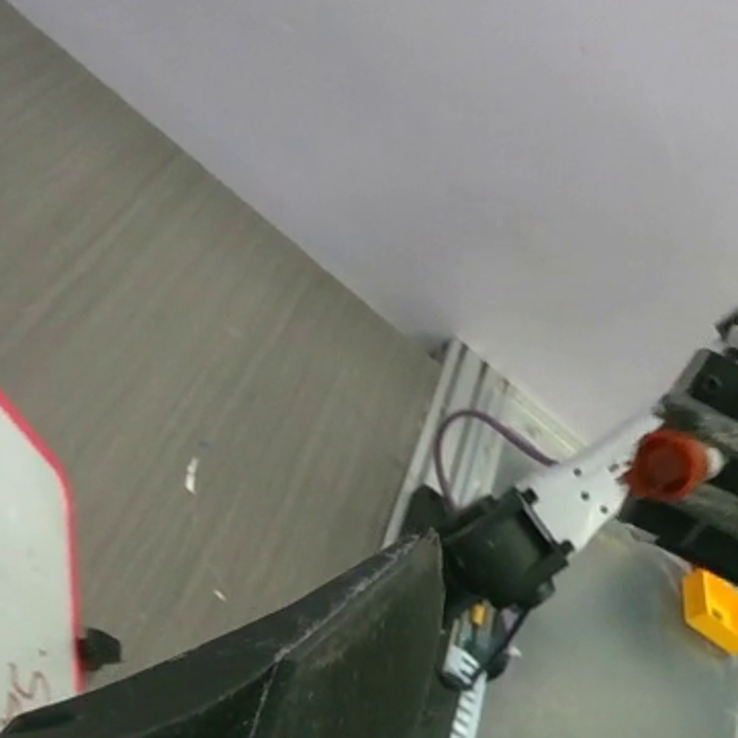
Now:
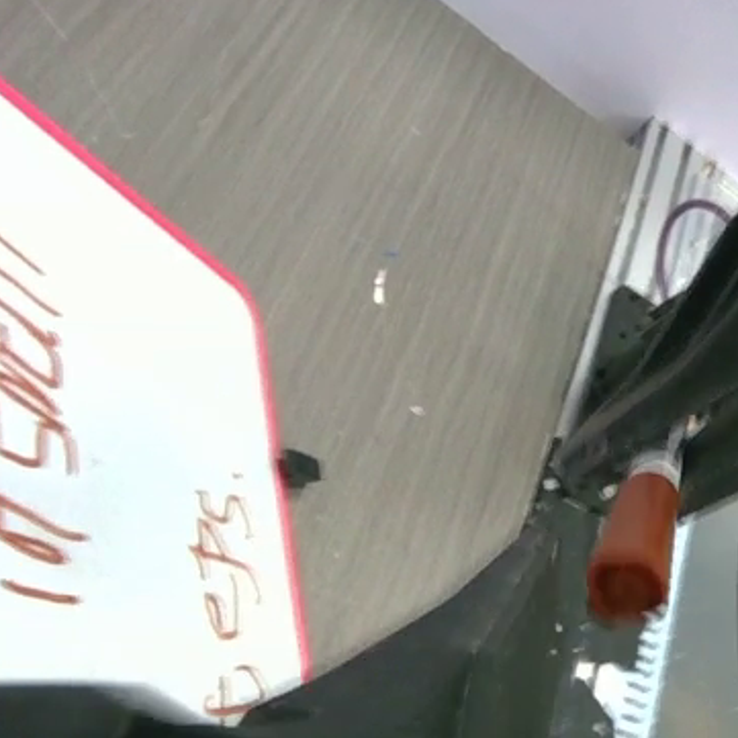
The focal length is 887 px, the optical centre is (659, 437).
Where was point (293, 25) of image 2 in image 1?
[126, 229]
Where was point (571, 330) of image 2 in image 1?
[372, 525]
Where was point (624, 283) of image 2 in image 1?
[424, 483]
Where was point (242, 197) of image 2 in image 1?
[60, 381]
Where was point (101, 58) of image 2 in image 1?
out of view
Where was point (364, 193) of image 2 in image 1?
[183, 385]
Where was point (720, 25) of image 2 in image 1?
[521, 267]
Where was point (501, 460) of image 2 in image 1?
hidden
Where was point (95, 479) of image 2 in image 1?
out of view
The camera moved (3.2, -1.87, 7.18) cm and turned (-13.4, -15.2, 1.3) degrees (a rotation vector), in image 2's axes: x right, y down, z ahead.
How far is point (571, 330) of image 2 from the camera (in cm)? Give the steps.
In image 1: (372, 525)
Lens distortion: small
Without the rotation = (372, 525) rotated by (13.4, 15.2, -1.3) degrees = (617, 320)
Shift in x = 617 - 571 = 46 px
Pixels from centre = 617 - 659 = -42 px
Depth = (focal length · move right - pixels from centre · move ahead) / shift = (887 · 3.2 - (-42) · 7.18) / 46 = (2838.4 - (-301.56)) / 46 = 3139.96 / 46 = 68.3 cm
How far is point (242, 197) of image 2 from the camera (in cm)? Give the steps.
In image 1: (60, 381)
Lens distortion: too large to triangulate
Depth by eye ≈ 55.3 cm
